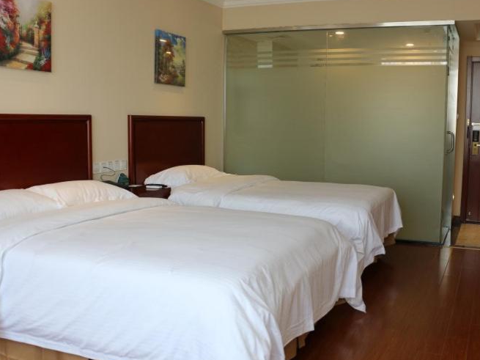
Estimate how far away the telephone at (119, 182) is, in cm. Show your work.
Opposite edges: (102, 179), (130, 188)
Real size parallel to the image plane ≈ 22.5 cm
Size in pixels = √((130 − 102)² + (188 − 179)²) = 29 px
Focal length ≈ 590 px
Depth = focal length × real size ÷ size in pixels = 590 × 22.5 ÷ 29 = 457.8 cm
